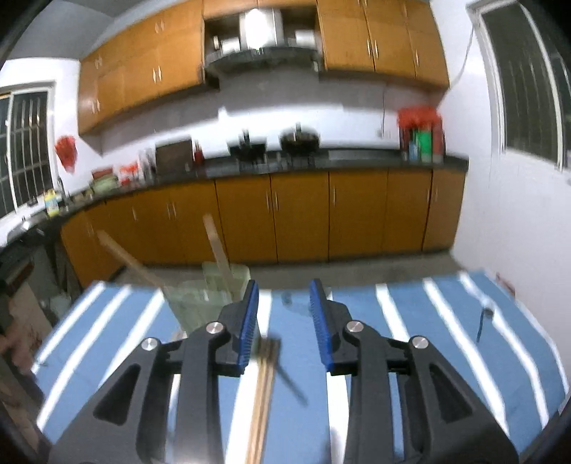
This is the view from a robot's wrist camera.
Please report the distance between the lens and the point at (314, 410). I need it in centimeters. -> 23.1 centimeters
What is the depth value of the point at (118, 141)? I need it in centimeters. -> 179.4 centimeters
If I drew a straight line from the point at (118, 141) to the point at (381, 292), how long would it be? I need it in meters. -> 2.751 meters
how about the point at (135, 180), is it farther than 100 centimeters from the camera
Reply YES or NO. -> YES
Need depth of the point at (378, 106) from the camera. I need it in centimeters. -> 161.9 centimeters
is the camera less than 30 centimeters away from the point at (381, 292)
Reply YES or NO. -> NO
